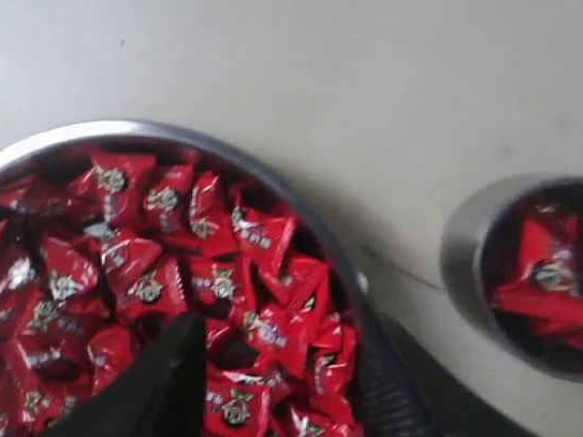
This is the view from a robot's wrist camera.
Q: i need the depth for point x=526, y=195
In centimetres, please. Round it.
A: About 18 centimetres
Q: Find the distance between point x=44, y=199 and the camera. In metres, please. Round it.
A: About 0.25 metres
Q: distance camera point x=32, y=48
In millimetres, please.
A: About 279 millimetres
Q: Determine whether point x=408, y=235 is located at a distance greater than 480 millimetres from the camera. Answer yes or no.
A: No
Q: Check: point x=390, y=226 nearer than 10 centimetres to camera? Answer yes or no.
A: No
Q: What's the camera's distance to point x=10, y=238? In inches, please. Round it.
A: About 10 inches
